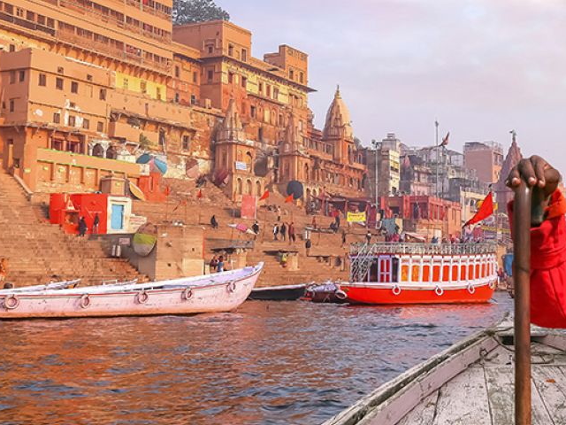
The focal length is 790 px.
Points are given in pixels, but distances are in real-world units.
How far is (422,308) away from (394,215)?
33629mm

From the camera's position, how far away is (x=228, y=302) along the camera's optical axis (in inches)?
1166

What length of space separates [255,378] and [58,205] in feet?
91.1

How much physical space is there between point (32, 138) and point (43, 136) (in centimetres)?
92

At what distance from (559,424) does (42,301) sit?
22384 millimetres

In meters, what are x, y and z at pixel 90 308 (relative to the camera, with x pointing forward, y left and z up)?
(26.37, 6.05, -3.06)

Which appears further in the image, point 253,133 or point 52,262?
point 253,133

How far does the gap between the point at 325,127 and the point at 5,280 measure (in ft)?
162

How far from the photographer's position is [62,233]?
3598cm

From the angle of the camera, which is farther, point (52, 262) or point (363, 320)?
point (52, 262)

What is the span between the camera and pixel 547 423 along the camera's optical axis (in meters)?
5.48

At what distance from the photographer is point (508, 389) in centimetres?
679

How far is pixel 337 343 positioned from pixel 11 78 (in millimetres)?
34882

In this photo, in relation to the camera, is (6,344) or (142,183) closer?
(6,344)

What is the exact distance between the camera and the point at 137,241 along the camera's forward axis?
3542 centimetres

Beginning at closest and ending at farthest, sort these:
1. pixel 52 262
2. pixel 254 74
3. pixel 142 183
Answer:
pixel 52 262
pixel 142 183
pixel 254 74

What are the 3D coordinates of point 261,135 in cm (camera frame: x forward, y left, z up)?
(7002, 179, 668)

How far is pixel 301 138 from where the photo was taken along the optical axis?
2690 inches

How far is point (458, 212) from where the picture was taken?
7590 centimetres

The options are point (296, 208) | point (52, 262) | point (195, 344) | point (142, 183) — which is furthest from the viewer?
point (296, 208)

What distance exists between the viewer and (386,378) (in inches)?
559

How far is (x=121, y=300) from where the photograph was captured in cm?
2677

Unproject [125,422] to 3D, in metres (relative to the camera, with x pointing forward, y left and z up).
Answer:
(10.55, 2.00, -2.70)
